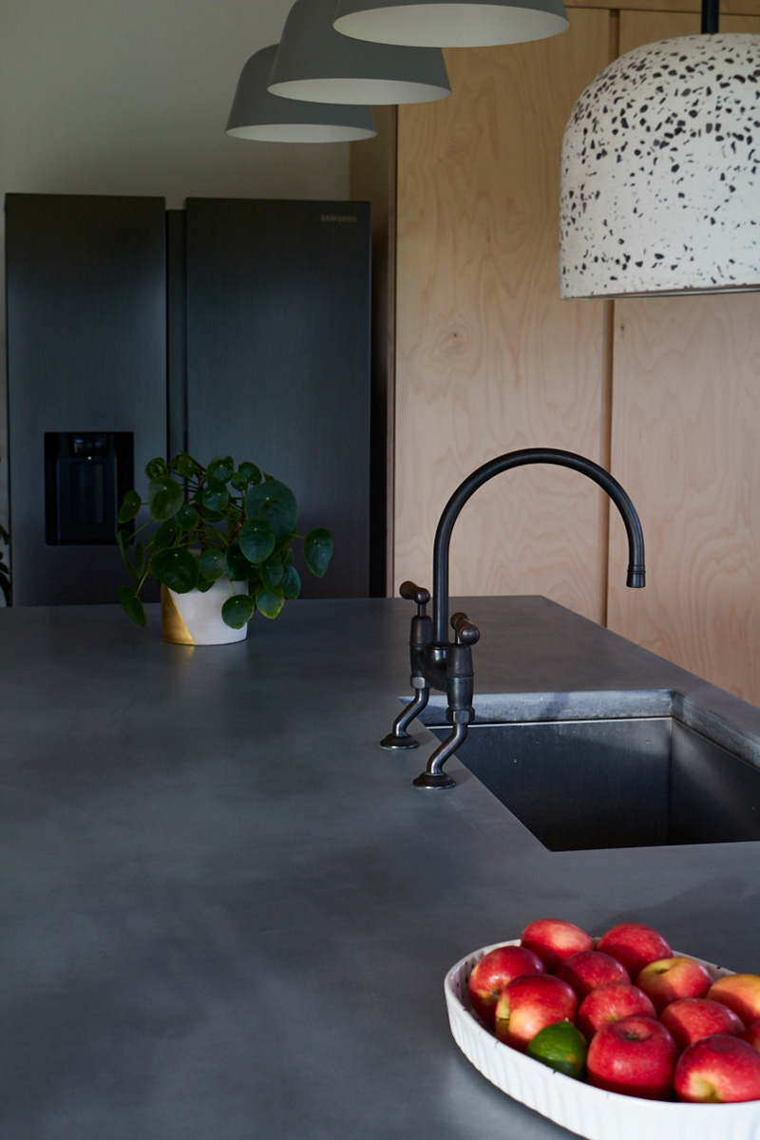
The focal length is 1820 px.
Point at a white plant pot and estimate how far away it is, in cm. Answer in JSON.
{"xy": [199, 615], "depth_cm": 263.6}
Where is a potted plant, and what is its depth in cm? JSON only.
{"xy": [215, 547], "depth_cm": 267.1}
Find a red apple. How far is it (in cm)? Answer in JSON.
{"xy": [633, 1058], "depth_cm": 149.5}
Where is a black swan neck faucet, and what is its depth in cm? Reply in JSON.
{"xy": [456, 652], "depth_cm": 205.8}
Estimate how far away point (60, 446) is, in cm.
379.1
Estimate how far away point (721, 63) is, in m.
2.04
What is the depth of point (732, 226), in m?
2.05
